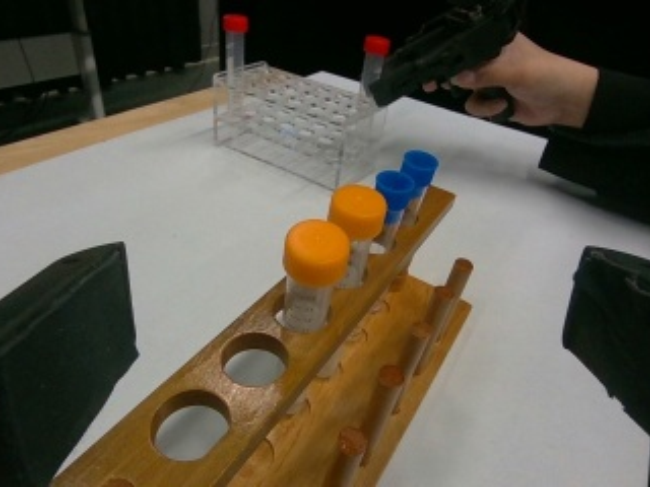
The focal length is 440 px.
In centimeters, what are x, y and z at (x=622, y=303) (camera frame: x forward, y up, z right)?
(7.6, -1.0, 5.0)

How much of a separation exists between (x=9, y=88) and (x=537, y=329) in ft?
7.592

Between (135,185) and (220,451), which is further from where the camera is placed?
(135,185)

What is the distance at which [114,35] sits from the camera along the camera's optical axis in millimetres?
2147

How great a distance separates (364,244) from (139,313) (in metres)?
0.172

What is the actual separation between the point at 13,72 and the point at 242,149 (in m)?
1.500

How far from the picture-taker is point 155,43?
2349 mm

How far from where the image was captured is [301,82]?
452 millimetres

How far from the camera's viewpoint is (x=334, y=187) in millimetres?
412

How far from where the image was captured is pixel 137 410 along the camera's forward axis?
0.418 ft

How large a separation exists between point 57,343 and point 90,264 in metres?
0.015

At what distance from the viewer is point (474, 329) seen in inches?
11.63

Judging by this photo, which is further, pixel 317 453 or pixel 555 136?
pixel 555 136

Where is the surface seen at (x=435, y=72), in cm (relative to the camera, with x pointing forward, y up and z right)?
(37.5, 14.5, 9.3)

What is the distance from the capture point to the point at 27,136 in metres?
1.698

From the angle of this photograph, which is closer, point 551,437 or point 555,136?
point 551,437

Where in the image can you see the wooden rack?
(303,388)

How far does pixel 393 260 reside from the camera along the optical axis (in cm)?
20.3
